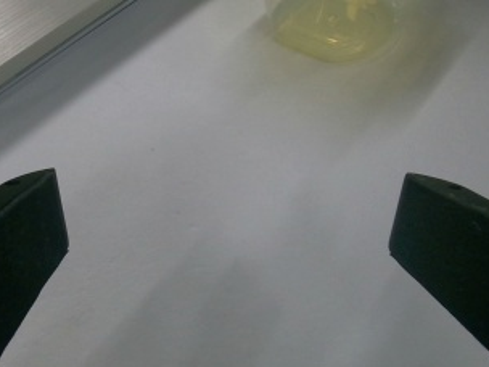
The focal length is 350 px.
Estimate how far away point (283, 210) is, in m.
0.15
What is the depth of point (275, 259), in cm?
14.0
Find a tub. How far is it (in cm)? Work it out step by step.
Location: (333, 28)
Edges: (272, 31), (393, 31)
Span in the image = 393 - 272 = 121 px
Real span ≈ 6.9 cm
Distance = focal length · real span / span in the image = 350 · 6.9 / 121 = 20.0 cm
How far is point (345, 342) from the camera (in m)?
0.12
